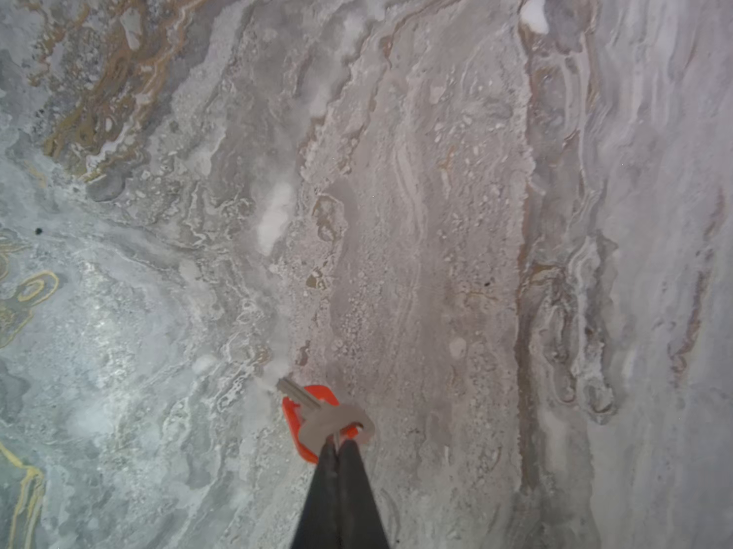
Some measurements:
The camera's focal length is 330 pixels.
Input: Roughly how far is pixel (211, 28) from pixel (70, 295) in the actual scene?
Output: Approximately 12.7 cm.
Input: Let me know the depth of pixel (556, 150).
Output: Approximately 19.8 cm.
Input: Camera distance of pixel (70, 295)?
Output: Approximately 13.0 cm.
